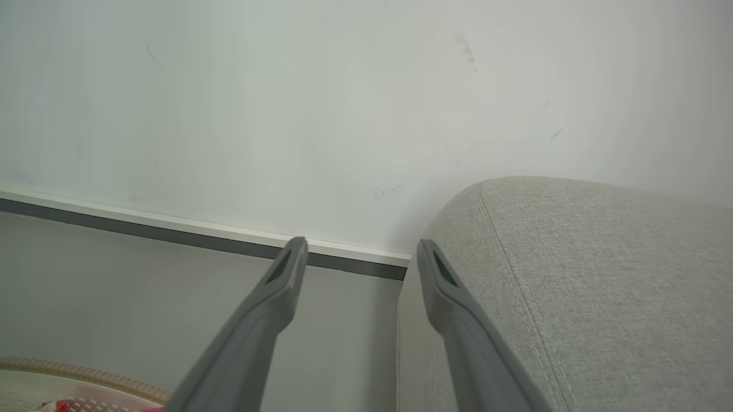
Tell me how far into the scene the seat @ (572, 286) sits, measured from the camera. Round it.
17 centimeters
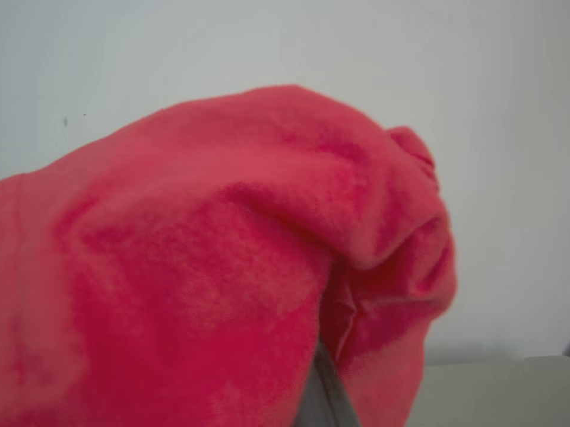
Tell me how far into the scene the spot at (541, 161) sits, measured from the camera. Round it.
50 centimeters
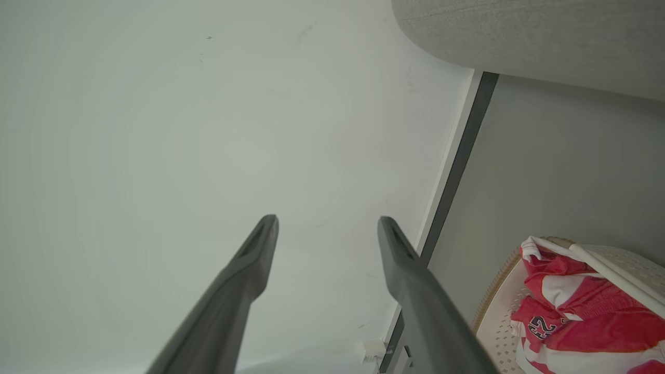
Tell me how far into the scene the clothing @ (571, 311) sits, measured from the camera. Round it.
29 centimeters
